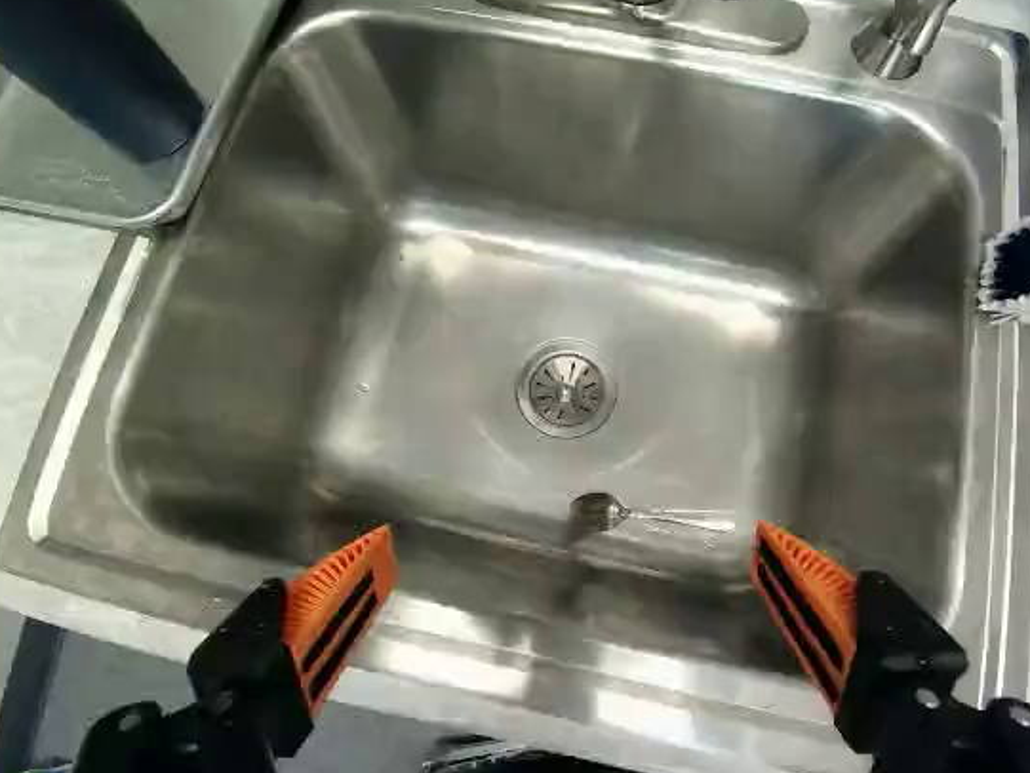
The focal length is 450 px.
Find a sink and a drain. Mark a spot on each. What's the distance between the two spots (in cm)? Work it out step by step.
Sink: pixel (686, 278), depth ≈ 51.0 cm
Drain: pixel (568, 389), depth ≈ 50.0 cm
Gap in the image plane ≈ 18.3 cm
Depth gap = 51.0 - 50.0 = 1.0 cm
Straight-line distance = sqrt(gap in the image plane^2 + depth gap^2) = sqrt(18.3^2 + 1.0^2) = 18.3 cm
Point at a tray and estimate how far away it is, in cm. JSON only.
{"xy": [59, 210], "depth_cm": 30.9}
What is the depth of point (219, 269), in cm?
34.5
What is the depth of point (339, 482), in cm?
47.2
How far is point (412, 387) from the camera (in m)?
0.496
